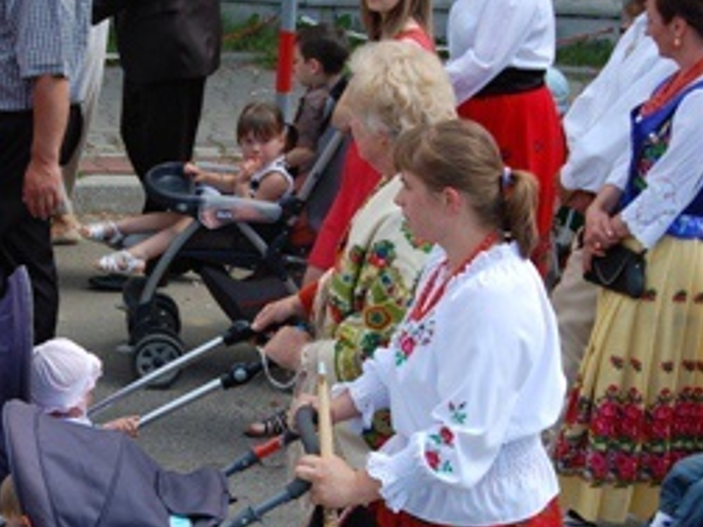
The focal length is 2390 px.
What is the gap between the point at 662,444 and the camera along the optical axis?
7.48 meters

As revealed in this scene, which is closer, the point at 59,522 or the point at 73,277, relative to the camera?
the point at 59,522

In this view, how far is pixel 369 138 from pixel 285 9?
557cm

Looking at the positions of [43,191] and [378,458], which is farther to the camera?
[43,191]

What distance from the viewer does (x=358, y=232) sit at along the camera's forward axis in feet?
20.4

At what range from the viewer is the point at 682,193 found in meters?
7.31

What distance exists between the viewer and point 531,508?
17.4 feet

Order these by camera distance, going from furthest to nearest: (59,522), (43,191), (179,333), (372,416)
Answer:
(179,333), (43,191), (372,416), (59,522)

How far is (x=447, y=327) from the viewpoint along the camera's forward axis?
5201mm

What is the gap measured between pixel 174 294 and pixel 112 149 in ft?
7.22

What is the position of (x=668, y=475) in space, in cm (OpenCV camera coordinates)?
(95, 64, 721)

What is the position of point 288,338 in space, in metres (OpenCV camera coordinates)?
(-0.16, 0.20, 6.26)

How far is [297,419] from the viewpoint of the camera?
5522 mm

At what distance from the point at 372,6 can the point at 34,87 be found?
1.16 metres

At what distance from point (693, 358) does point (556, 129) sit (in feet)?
5.50

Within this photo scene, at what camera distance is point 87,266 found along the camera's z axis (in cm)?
1070

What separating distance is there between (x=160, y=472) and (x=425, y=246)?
109cm

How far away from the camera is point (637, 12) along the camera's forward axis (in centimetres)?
942

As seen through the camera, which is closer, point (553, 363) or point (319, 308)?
point (553, 363)

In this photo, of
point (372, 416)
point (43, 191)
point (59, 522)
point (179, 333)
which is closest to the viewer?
point (59, 522)

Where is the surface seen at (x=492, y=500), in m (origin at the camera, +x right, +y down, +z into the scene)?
(0.31, 0.52, 5.27)

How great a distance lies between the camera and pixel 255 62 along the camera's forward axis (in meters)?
14.4

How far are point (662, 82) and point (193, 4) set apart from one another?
2916 mm
